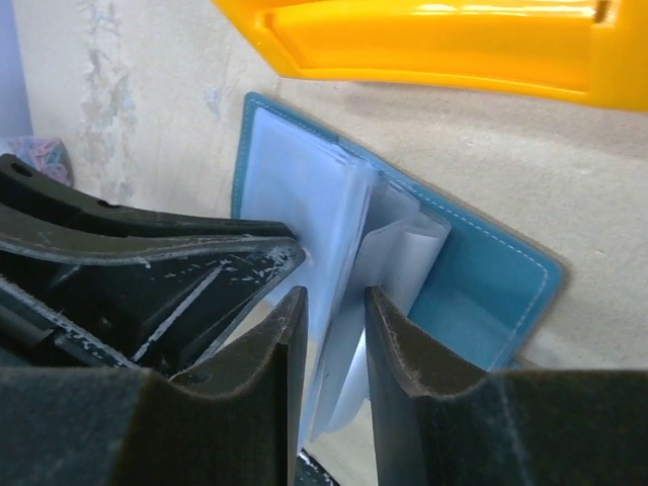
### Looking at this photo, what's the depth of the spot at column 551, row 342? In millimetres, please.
143 millimetres

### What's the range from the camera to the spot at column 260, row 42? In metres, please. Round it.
0.14 metres

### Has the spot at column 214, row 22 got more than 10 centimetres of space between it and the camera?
yes

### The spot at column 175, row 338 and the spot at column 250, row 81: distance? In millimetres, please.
126 millimetres

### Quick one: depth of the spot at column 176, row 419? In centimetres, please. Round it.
4 centimetres

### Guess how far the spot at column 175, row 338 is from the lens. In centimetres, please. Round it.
18 centimetres

